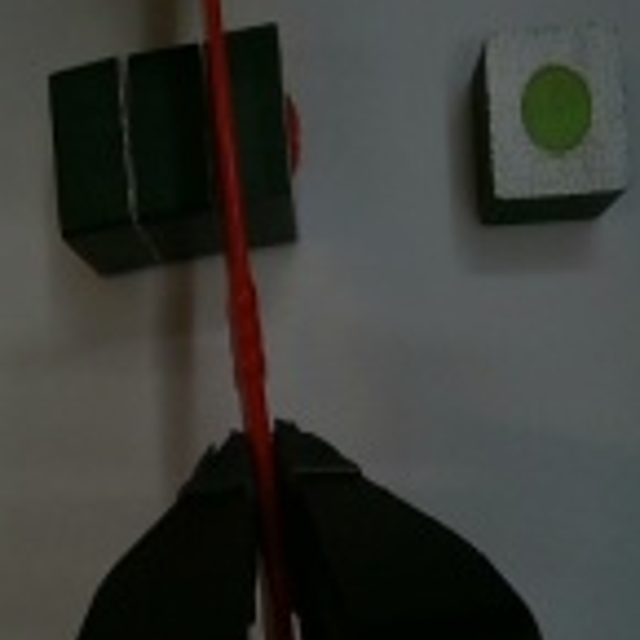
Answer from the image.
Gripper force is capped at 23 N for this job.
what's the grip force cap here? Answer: 23 N
depth of the point located at (121, 161)
Roughly is fine. Answer: 18 cm
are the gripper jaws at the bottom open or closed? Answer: Closed
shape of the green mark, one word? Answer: Circle
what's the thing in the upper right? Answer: A small block
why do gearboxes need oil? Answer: Oil reduces friction and wear between the gear teeth and helps carry away heat.
Distance of the surface at (41, 567) from the lens? Roughly is fine. Answer: 20 cm
what depth is the surface at (59, 527) at
Roughly is fine. Answer: 20 cm
please estimate depth for the surface at (549, 478)
Roughly is fine. Answer: 21 cm
